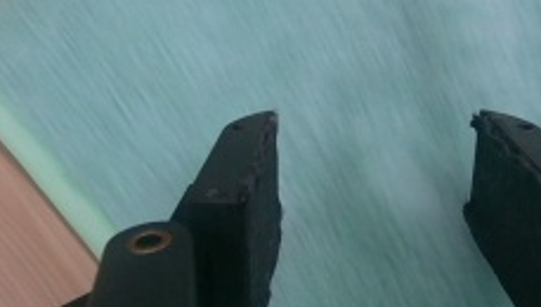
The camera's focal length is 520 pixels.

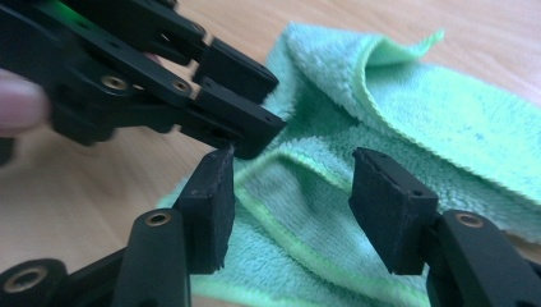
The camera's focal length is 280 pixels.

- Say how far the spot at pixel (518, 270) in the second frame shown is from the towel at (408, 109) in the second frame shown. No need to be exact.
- ~12 centimetres
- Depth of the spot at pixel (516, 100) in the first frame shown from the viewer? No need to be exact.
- ~13 centimetres
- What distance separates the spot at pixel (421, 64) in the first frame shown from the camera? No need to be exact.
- ~14 centimetres
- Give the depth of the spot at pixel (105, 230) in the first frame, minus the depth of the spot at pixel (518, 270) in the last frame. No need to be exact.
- 8 centimetres
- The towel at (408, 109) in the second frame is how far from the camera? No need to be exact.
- ~15 centimetres
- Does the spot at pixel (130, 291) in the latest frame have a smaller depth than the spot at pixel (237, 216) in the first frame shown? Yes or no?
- Yes
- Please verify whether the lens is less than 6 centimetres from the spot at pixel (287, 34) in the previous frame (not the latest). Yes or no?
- No
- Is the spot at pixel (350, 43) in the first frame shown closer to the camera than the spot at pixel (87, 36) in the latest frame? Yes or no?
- No
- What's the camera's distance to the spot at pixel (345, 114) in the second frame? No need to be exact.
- ~14 centimetres
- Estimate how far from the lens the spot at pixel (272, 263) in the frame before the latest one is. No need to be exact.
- ~10 centimetres
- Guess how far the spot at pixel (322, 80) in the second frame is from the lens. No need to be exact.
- ~13 centimetres
